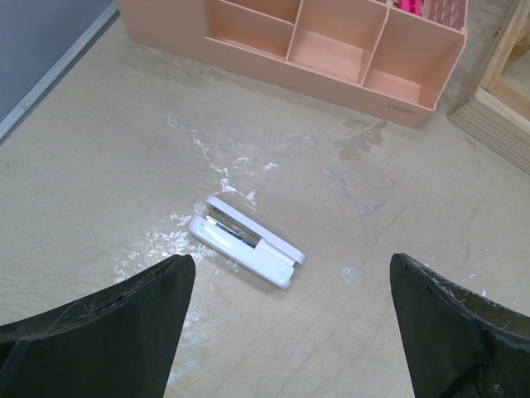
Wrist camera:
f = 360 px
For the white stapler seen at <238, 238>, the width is 3.8 cm.
